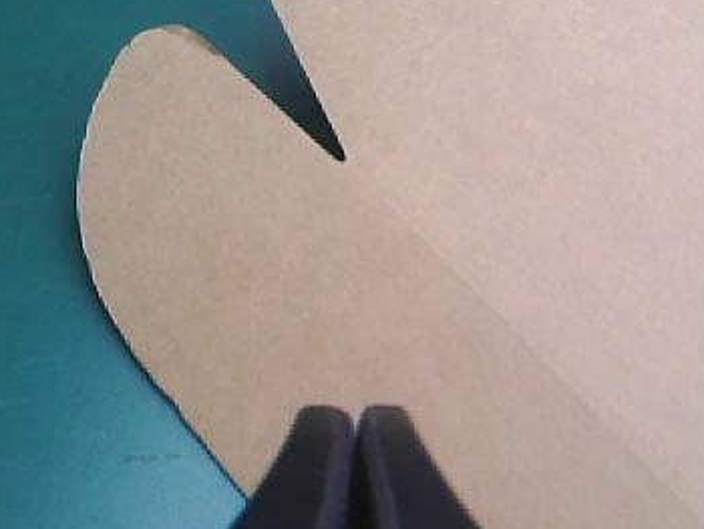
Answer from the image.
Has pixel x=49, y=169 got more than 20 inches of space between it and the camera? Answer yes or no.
No

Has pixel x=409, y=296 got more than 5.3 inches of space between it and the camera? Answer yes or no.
Yes

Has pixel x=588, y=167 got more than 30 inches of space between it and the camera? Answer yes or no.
No

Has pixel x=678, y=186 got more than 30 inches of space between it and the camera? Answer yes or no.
No

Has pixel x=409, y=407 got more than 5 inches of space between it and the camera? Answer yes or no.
Yes

